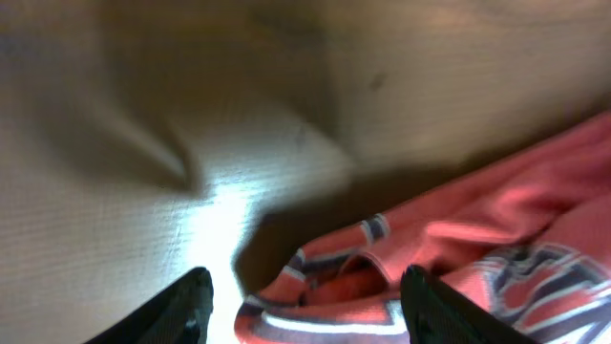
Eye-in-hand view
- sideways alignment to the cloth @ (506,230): Right: 0.09 m.
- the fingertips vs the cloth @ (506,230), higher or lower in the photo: Lower.
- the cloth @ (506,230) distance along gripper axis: 0.05 m.
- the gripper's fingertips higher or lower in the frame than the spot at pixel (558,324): Higher.
